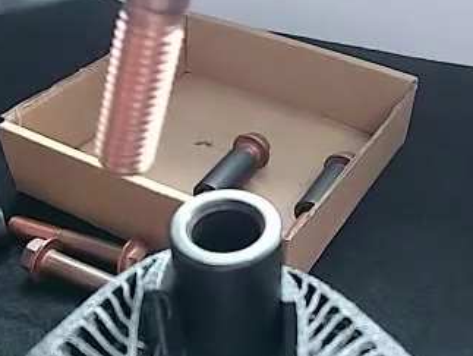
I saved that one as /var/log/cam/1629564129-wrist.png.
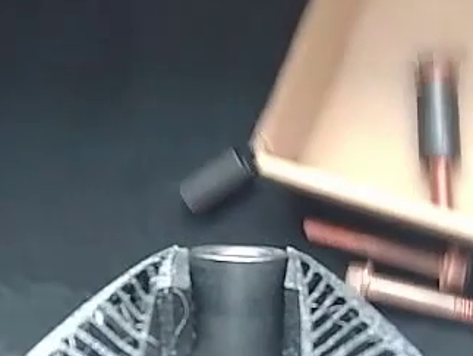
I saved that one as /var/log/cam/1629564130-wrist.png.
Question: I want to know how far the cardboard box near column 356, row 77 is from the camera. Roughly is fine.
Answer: approx. 318 mm

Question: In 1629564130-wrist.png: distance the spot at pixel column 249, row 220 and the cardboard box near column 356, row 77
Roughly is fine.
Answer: approx. 87 mm

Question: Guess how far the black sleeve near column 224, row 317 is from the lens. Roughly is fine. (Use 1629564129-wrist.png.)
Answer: approx. 115 mm

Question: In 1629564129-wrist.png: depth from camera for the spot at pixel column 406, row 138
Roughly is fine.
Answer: approx. 397 mm

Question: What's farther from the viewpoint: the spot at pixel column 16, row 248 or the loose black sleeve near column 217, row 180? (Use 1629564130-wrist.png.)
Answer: the spot at pixel column 16, row 248

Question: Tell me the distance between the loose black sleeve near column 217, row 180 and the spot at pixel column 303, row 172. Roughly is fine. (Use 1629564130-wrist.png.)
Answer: approx. 69 mm

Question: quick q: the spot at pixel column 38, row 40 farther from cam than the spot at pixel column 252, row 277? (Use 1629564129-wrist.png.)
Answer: yes

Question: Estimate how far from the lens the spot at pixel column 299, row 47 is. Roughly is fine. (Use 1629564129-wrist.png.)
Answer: approx. 386 mm

